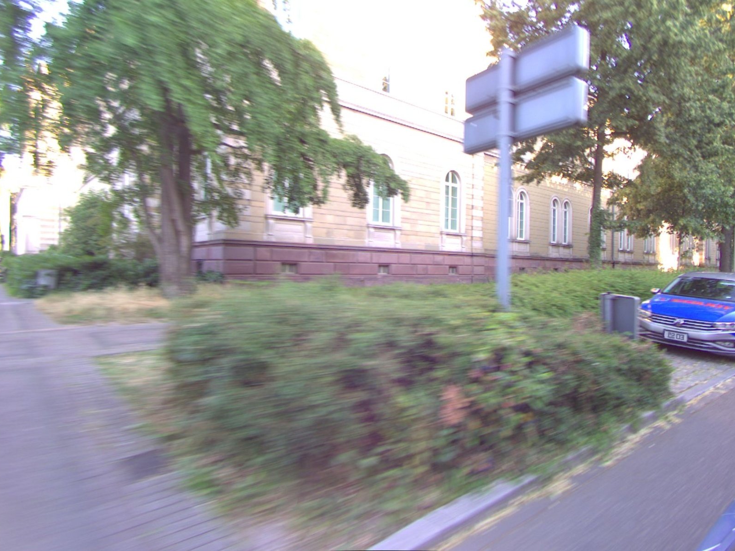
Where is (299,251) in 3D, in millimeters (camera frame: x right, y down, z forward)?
(-2780, -943, 18834)

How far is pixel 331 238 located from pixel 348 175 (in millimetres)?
6743

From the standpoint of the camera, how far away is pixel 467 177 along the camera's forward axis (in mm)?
25840

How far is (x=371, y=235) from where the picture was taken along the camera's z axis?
69.9 ft

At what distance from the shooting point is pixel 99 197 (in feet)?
42.4

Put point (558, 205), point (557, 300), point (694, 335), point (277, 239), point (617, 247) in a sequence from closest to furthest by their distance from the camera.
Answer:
point (694, 335) → point (557, 300) → point (277, 239) → point (558, 205) → point (617, 247)

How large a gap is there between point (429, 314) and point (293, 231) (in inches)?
596

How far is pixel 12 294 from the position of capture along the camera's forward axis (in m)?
15.2

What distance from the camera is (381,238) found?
71.5ft

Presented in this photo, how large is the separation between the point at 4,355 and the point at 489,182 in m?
26.1

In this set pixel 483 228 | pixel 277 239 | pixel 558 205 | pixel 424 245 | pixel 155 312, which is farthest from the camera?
pixel 558 205

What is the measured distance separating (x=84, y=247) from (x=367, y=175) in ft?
69.9

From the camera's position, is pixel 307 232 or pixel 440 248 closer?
pixel 307 232

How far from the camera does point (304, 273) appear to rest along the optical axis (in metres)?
19.0

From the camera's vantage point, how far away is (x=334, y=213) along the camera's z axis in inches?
791

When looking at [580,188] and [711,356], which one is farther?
[580,188]

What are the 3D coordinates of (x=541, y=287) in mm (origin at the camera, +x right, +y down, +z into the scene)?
(3780, 251, 9769)

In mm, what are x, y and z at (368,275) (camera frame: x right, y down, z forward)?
(81, -25, 21148)

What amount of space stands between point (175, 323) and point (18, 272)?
14278mm

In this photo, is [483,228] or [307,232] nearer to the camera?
[307,232]

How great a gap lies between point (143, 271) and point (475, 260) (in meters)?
17.5

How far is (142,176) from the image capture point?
1125 cm

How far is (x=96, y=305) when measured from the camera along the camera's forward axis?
33.0ft
